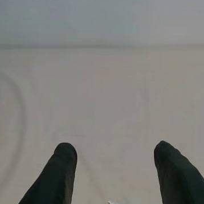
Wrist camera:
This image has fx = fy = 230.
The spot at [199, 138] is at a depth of 21.3in.
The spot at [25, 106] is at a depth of 25.8in.
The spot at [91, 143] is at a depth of 21.3in.
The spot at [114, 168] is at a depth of 19.0in.
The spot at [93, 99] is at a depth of 26.5in.
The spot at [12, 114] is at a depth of 24.9in.
